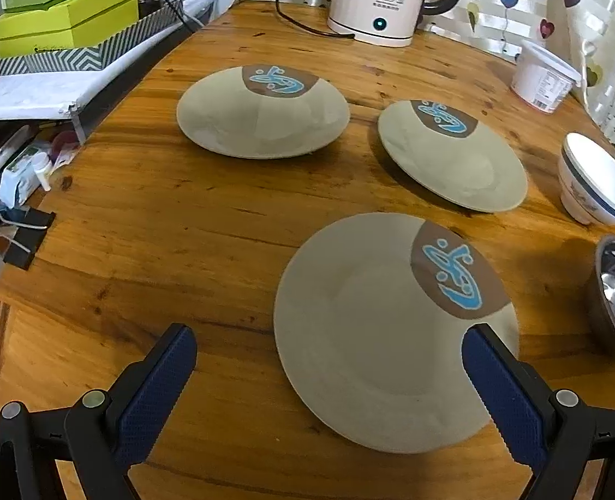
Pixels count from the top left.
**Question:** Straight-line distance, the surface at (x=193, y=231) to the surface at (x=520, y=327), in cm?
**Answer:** 23.2 cm

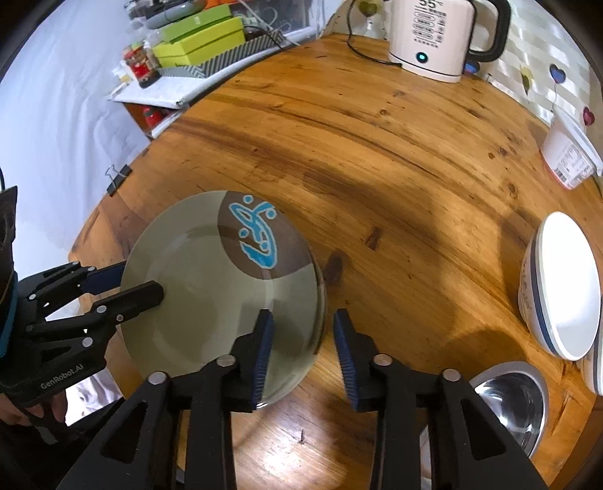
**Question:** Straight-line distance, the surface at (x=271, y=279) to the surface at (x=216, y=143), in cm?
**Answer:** 19.2 cm

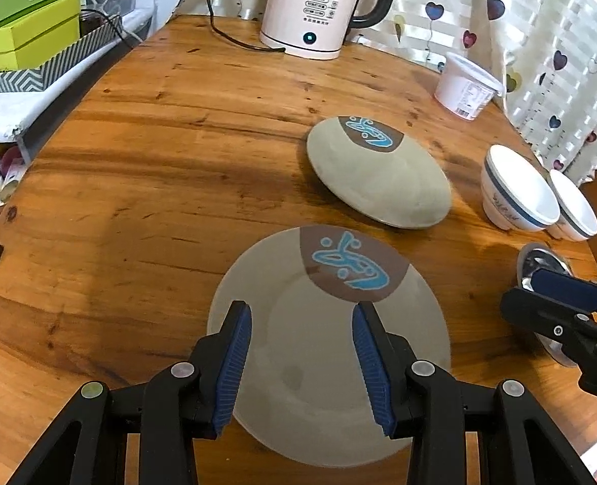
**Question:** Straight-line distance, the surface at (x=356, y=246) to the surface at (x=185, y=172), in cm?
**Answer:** 14.8 cm

